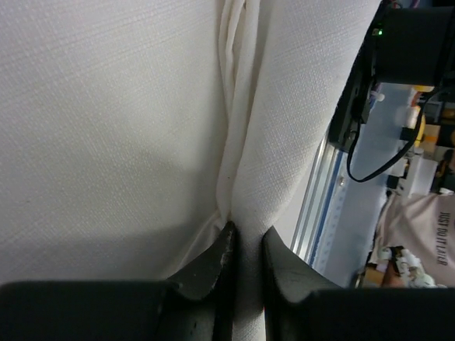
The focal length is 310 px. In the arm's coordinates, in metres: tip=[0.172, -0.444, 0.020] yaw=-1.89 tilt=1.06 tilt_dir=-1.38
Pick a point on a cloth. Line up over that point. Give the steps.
Cloth: at (158, 120)
Spot straight below the gripper: (222, 217)
Gap right in the picture ≈ -0.034 m
Gap up in the picture ≈ 0.056 m
Picture right, in the arm's axes = (cos(yaw), sin(yaw)) = (cos(-1.89), sin(-1.89)) = (-0.314, -0.949)
Picture up, in the arm's axes = (-sin(yaw), cos(yaw)) = (0.949, -0.314)
Move = gap right × picture right + gap up × picture up = -0.034 × (-0.314, -0.949) + 0.056 × (0.949, -0.314) = (0.064, 0.015) m
New position = tip + move = (0.172, -0.444) + (0.064, 0.015) = (0.236, -0.429) m
Length of the move = √(0.064² + 0.015²) = 0.066 m
Lined up to begin with (within 0.02 m)? 0.066 ≥ 0.02, so no
